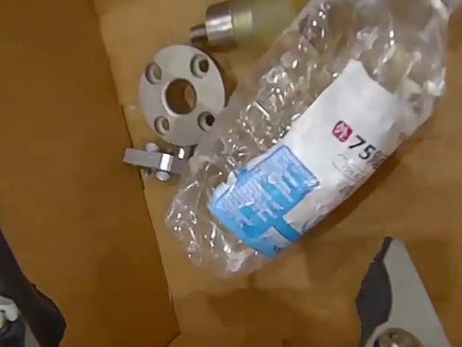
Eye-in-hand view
### Relative to the printed label at (346, 135), where is the bottle at (352, 79) along the camera's left/right, up/down and forward/back axes? I need it in metres. Use signs: + is right and down and forward.
+0.002, -0.022, -0.002

### Is the measured width of the printed label above 0.06 m? Return a boolean.
false

